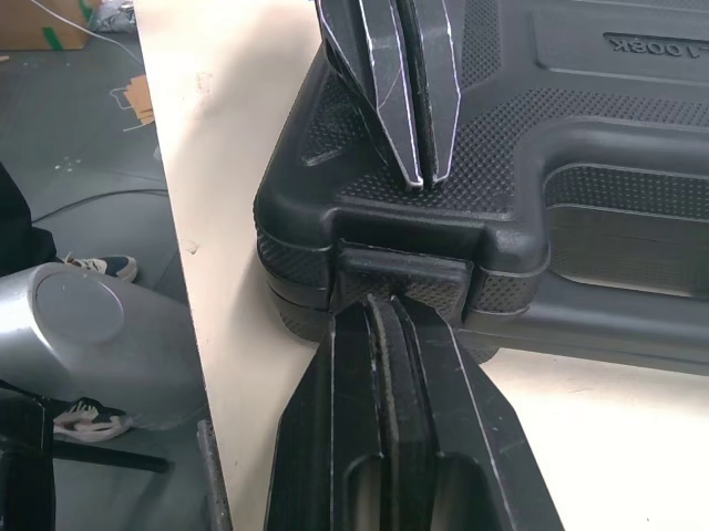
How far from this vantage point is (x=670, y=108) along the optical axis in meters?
0.12

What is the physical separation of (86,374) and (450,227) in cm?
26.1

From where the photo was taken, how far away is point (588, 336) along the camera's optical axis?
10.2cm

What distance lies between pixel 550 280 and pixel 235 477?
0.10 metres

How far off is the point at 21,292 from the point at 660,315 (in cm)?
30.7

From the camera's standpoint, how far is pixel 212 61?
24.5 centimetres

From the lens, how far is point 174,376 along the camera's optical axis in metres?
0.33

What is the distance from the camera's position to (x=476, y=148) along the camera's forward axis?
0.340ft

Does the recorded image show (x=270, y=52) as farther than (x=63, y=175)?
No

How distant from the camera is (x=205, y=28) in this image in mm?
269

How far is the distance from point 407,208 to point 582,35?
100 mm

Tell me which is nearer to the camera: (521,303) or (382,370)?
(382,370)

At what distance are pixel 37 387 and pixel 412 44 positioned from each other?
0.28 metres

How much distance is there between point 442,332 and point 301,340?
0.225ft

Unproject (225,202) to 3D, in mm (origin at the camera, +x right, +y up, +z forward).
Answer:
(-53, 26, 179)

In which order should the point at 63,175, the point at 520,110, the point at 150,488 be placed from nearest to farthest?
the point at 520,110 → the point at 150,488 → the point at 63,175

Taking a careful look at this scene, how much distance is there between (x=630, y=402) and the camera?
0.12 meters

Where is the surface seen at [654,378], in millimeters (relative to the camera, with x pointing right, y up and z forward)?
(88, -33, 128)

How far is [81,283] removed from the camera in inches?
11.15

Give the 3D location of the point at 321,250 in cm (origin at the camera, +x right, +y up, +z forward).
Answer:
(-0.7, 0.3, 9.6)

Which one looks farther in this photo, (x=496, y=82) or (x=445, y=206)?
(x=496, y=82)

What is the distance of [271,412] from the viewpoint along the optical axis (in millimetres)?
126

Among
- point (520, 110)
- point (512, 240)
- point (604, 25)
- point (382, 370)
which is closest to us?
point (382, 370)
